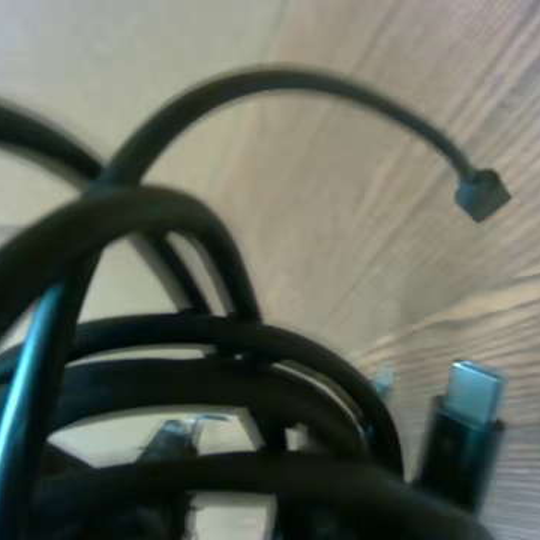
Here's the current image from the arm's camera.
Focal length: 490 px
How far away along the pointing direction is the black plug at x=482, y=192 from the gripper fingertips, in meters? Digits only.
0.182

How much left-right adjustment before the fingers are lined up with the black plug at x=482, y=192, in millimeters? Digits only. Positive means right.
122

